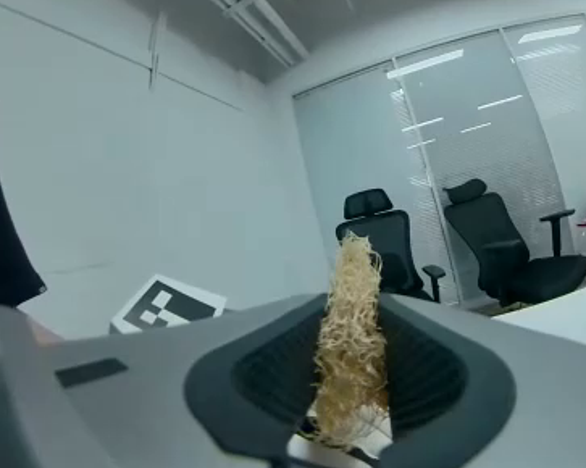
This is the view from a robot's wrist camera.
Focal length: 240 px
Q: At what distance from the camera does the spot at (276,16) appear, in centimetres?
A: The depth is 158.1 cm.
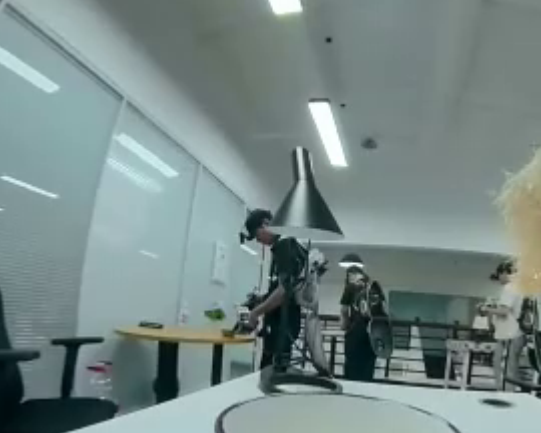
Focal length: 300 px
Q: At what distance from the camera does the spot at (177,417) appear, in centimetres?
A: The depth is 30.0 cm.
